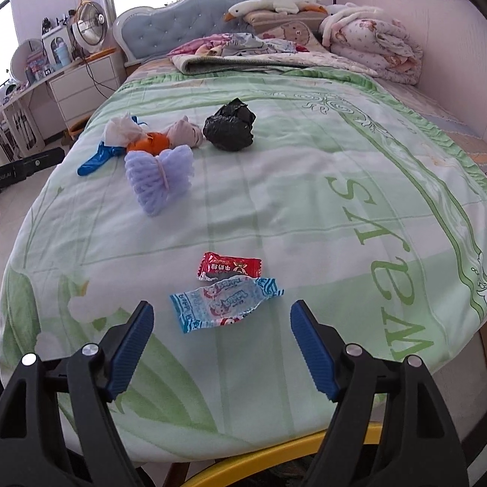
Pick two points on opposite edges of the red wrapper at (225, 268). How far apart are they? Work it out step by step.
Physical size ≈ 4.9 cm
Endpoints: (199, 265), (261, 273)
Size in the image = √((261 − 199)² + (273 − 265)²) = 63 px
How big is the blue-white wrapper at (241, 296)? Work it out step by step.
Physical size ≈ 8.0 cm
Endpoints: (177, 316), (277, 286)
Size in the image = √((277 − 177)² + (316 − 286)²) = 104 px
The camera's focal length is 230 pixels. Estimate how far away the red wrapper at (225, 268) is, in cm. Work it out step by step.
Distance = focal length × physical size ÷ size in the image = 230 × 4.9 ÷ 63 = 17.9 cm
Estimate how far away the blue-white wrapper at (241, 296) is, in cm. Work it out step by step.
Distance = focal length × physical size ÷ size in the image = 230 × 8.0 ÷ 104 = 17.7 cm
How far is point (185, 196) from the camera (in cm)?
24.3
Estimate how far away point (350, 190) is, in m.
0.240
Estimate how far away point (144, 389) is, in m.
0.146
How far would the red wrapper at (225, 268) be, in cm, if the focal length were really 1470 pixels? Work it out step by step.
Distance = focal length × physical size ÷ size in the image = 1470 × 4.9 ÷ 63 = 114.3 cm
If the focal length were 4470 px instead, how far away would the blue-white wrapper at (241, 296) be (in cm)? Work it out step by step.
Distance = focal length × physical size ÷ size in the image = 4470 × 8.0 ÷ 104 = 343.8 cm
